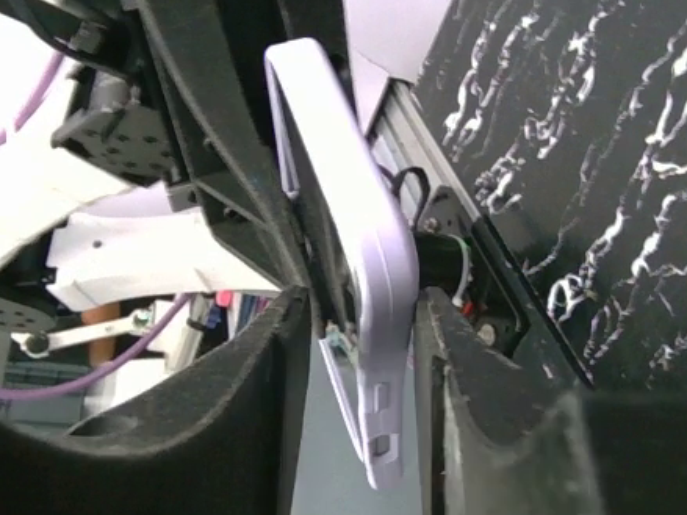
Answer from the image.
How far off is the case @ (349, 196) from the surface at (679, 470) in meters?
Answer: 0.099 metres
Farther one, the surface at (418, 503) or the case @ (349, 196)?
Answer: the surface at (418, 503)
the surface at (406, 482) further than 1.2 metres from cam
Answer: nope
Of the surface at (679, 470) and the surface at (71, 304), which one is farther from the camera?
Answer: the surface at (71, 304)
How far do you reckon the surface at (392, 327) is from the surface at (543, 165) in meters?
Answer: 0.397 metres
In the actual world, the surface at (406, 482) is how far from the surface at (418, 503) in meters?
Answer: 0.029 metres
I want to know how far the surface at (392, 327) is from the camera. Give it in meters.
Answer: 0.135 metres
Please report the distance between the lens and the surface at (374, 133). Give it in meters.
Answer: 0.835 metres
